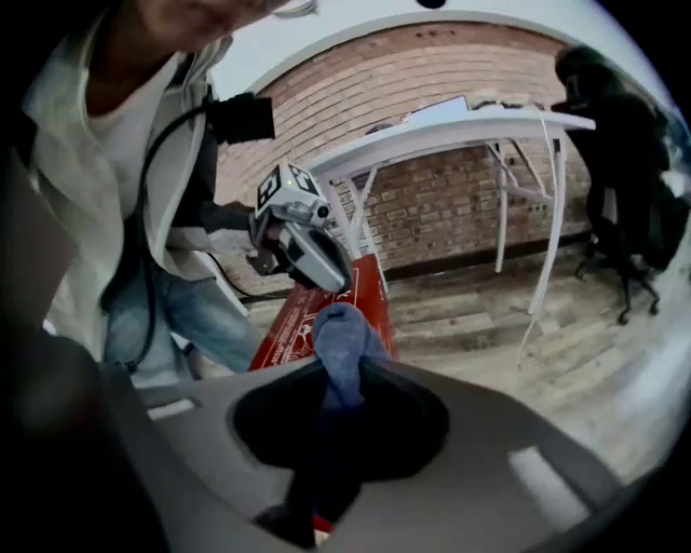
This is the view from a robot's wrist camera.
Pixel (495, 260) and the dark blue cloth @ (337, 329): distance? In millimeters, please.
1270 millimeters
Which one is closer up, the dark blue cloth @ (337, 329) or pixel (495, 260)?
the dark blue cloth @ (337, 329)
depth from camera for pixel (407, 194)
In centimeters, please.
81.3 centimeters
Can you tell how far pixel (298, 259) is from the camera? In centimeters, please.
18.5 centimeters
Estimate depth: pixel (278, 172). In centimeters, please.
19.0 centimeters
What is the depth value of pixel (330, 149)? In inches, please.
29.7 inches
